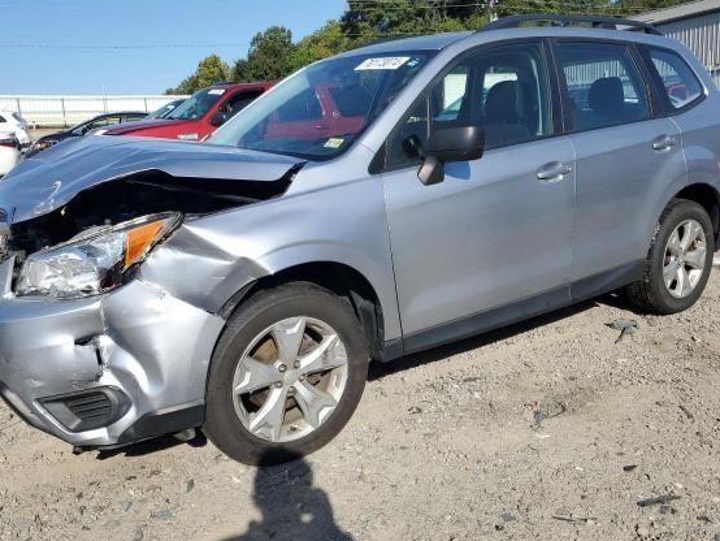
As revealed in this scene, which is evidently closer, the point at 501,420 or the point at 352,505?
the point at 352,505

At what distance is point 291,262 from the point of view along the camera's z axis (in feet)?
10.1

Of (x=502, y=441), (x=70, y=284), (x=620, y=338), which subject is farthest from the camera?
(x=620, y=338)

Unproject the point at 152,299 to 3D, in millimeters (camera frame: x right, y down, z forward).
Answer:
(-788, 111, 2799)

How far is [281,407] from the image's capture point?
10.5 feet

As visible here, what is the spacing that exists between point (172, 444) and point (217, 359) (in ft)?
2.62

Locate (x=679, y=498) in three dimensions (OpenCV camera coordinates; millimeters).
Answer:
(1252, 895, 2932)

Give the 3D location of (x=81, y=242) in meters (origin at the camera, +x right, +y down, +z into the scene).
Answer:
(-1.10, -0.11, 2.89)

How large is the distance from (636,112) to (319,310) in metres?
2.57

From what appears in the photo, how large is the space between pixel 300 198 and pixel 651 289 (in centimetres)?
270

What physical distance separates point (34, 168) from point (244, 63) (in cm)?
5976

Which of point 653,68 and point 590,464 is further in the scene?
point 653,68

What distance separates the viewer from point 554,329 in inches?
192

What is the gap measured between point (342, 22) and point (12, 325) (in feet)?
236

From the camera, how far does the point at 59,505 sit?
3.06 meters

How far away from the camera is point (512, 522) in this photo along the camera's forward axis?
2.84 metres

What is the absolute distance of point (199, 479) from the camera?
3.22m

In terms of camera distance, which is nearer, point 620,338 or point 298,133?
point 298,133

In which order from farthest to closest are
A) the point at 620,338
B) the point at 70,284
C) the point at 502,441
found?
the point at 620,338 > the point at 502,441 > the point at 70,284

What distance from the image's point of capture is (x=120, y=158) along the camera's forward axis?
3.10 m

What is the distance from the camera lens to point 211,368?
2.96 metres

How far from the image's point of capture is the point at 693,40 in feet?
109

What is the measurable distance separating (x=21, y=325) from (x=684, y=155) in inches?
155
